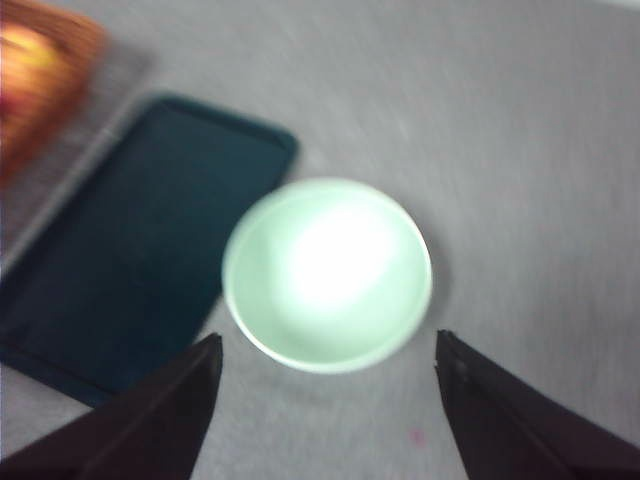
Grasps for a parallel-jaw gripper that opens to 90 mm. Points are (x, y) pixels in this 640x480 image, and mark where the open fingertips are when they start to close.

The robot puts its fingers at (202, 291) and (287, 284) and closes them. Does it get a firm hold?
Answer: Yes

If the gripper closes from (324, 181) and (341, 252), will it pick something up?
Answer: Yes

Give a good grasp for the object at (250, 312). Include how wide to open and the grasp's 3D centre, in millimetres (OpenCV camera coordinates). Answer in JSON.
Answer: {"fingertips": [[219, 285], [269, 283]], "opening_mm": 37, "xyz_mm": [-62, 34, 332]}

